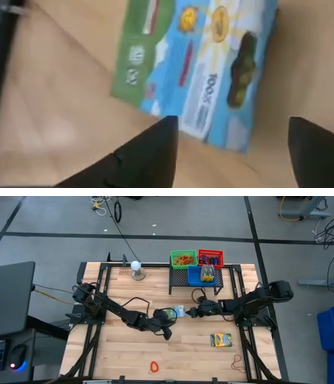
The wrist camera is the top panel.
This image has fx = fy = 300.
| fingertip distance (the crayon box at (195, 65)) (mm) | 49 |
